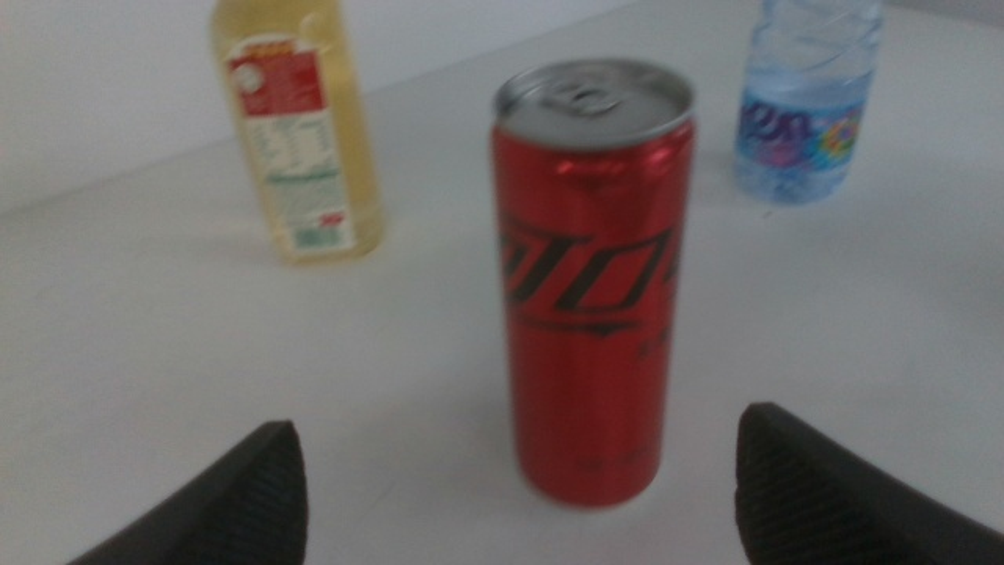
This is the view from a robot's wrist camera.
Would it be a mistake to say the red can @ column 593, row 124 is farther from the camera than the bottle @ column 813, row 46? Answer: Yes.
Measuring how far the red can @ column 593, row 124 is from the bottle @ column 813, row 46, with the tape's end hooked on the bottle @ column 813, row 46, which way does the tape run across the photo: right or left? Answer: Left.
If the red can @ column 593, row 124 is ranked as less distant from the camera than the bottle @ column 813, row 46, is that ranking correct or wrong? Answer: Correct.
